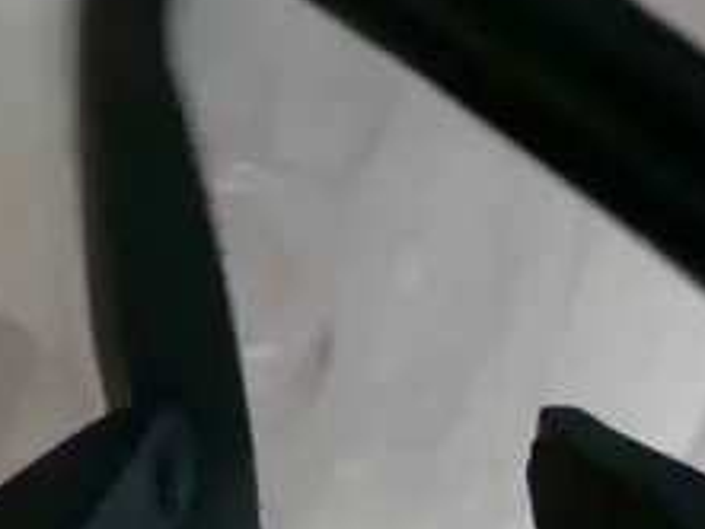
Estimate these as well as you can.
Q: Measure how far the spot at (4, 1) and the spot at (311, 294) are from each other. (in millimeters) Reply in plain English.
A: The vector from the spot at (4, 1) to the spot at (311, 294) has a length of 107 mm.
Q: Estimate the distance that separates the spot at (368, 135) and the spot at (349, 521). (in millimeters) Reply in plain English.
A: Between the spot at (368, 135) and the spot at (349, 521), the distance is 105 mm.
Q: Range to the spot at (346, 508)? (in millimeters) Reply in plain English.
A: Looking through the camera, the spot at (346, 508) is about 282 mm away.
Q: Give an estimate of the distance between the spot at (400, 192) and the spot at (406, 364). (in millimeters) Reply in plain English.
A: The distance of the spot at (400, 192) from the spot at (406, 364) is about 48 mm.
Q: From the camera, how far is the spot at (400, 192)? (in millimeters) Reply in plain English.
A: The distance from the camera to the spot at (400, 192) comes out to 289 mm.
Q: Would you say the spot at (311, 294) sits under 400 mm away from the camera? Answer yes or no.
A: Yes.
Q: From the camera, how far is the spot at (4, 1)? (in millimeters) Reply in plain English.
A: Seen from the camera, the spot at (4, 1) lies at a depth of 230 mm.
Q: From the camera, how far is the spot at (406, 364)? (in millimeters) Reply in plain English.
A: The estimated depth of the spot at (406, 364) from the camera is 290 mm.
